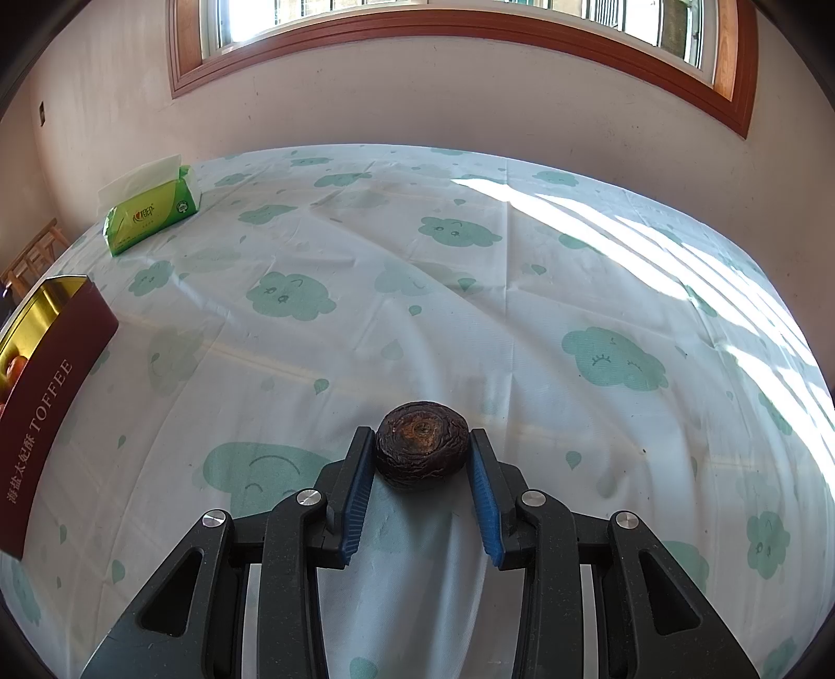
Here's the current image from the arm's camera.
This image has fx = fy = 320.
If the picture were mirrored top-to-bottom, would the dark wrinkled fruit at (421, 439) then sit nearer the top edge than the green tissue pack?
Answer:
Yes.
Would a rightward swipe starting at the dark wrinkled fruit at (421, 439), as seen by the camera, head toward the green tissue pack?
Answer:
No.
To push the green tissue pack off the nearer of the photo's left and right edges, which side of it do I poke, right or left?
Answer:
Right.
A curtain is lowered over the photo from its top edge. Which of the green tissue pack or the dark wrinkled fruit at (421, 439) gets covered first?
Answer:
The green tissue pack.
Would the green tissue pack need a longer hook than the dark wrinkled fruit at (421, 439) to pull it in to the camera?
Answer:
Yes.
